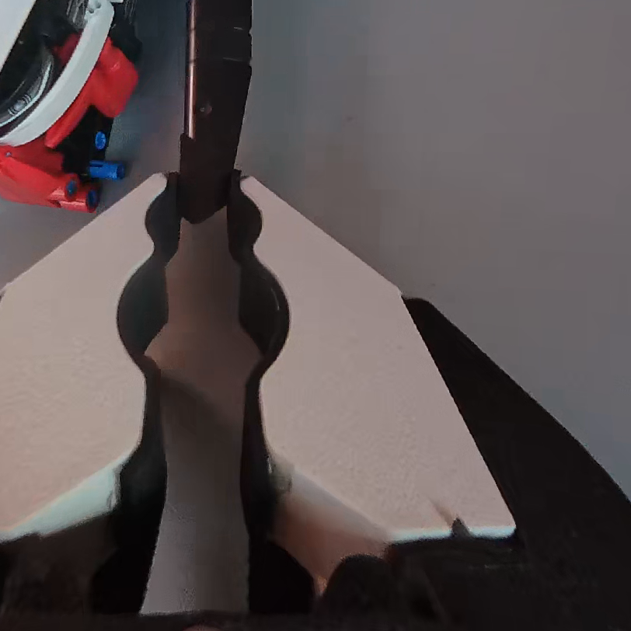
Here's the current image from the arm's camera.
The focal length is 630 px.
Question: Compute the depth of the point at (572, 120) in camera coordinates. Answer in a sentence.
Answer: The z-distance from the camera to the point at (572, 120) is 145 mm.

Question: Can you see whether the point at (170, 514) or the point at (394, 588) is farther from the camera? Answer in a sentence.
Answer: As for the point at (170, 514) and the point at (394, 588), the farther away is the point at (170, 514).

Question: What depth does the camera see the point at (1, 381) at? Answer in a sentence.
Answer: By my estimate, the point at (1, 381) is 76 mm from the camera.

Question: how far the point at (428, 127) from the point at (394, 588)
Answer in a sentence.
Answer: The 3D distance between the point at (428, 127) and the point at (394, 588) comes to 110 mm.

